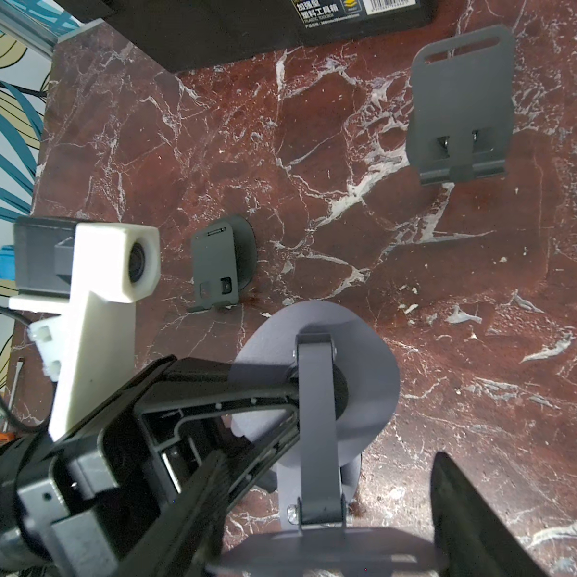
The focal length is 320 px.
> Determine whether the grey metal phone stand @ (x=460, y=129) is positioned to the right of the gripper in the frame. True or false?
true
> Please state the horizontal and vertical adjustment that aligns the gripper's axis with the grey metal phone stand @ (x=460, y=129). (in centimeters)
9.1 to the right / 7.7 up
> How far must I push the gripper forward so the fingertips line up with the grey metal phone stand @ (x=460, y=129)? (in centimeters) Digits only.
18.2
